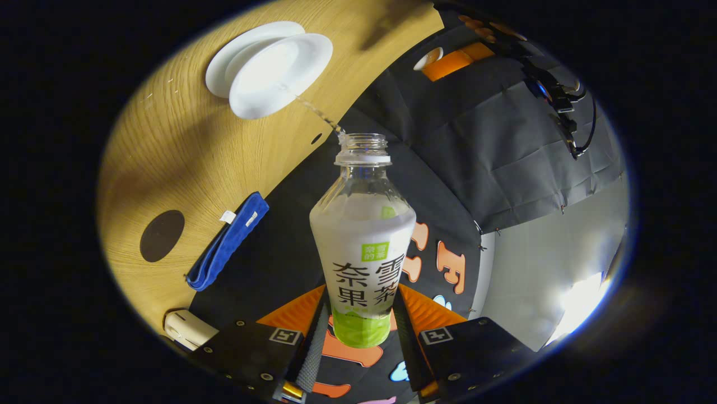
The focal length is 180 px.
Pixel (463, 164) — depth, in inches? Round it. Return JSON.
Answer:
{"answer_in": 36}
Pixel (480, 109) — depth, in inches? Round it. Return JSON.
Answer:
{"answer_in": 23}
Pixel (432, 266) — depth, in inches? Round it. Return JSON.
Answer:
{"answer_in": 30}
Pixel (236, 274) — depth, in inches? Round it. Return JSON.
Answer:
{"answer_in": 15}
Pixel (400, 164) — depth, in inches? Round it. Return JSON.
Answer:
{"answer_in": 32}
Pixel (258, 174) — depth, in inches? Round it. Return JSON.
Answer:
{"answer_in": 14}
